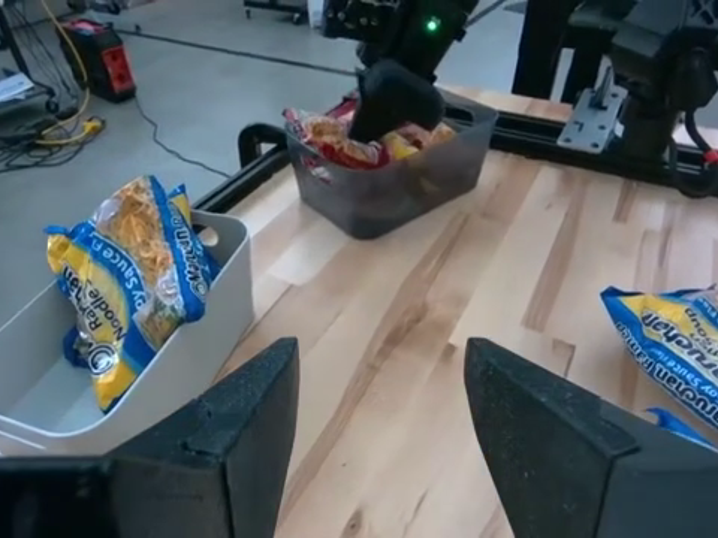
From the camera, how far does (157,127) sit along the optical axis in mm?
2947

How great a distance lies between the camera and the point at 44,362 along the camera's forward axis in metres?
0.337

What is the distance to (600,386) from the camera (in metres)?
0.355

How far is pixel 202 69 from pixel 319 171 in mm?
3757

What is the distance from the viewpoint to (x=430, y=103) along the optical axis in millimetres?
378

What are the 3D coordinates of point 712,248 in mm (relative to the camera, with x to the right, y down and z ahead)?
(340, -19, 477)

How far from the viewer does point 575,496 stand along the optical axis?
66 millimetres

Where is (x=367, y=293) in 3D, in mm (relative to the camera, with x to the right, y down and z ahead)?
(7, 22, 432)

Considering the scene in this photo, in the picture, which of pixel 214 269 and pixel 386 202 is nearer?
pixel 214 269

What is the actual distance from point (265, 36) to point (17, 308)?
3432 millimetres

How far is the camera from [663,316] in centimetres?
34.3

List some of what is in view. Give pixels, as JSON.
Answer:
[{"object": "white bin", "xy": [216, 262]}]

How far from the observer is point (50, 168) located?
2579 mm

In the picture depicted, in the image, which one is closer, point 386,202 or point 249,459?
point 249,459

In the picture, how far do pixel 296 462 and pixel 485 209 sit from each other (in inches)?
13.33

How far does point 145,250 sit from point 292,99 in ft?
10.326

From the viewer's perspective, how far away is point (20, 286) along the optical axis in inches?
71.91

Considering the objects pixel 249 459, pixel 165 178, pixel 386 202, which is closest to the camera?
pixel 249 459
